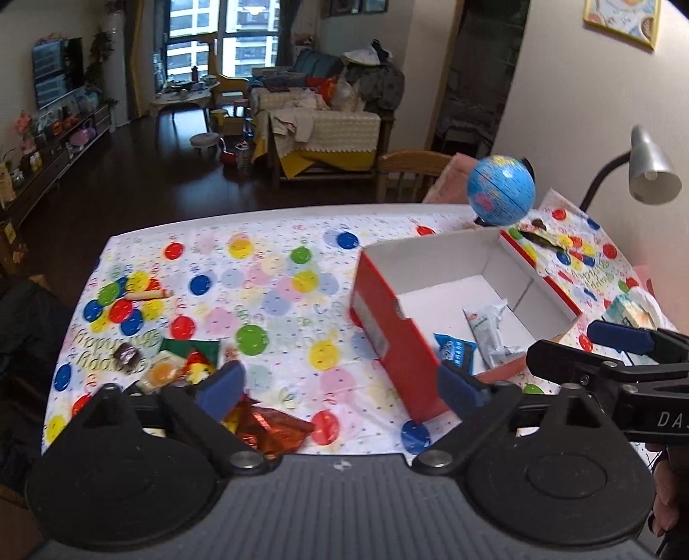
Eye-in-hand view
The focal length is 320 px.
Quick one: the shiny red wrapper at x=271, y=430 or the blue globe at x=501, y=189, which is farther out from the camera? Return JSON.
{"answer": "blue globe"}

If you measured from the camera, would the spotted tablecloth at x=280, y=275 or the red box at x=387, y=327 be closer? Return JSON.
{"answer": "red box"}

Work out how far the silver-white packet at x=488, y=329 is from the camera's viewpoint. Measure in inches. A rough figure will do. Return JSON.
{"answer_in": 17}

